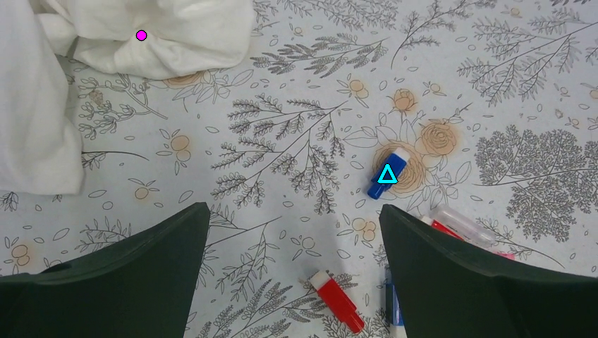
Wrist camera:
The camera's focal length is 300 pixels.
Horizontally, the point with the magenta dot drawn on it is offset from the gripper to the left.
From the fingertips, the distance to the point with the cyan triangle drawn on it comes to nine centimetres.
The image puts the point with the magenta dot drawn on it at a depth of twenty-one centimetres.
